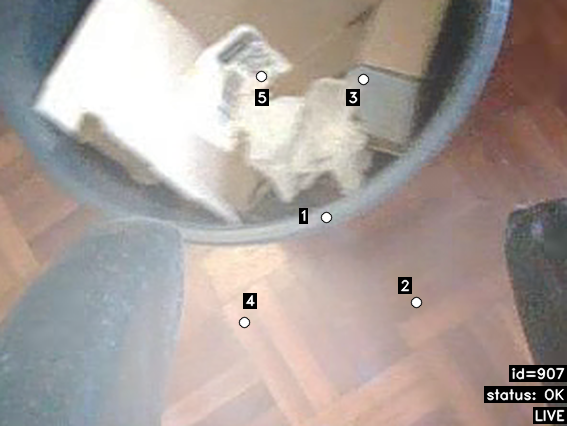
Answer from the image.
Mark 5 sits fifty-four centimetres from the camera.
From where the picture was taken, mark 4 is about sixty-eight centimetres away.
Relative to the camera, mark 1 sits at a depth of forty-three centimetres.
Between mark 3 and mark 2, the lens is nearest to mark 3.
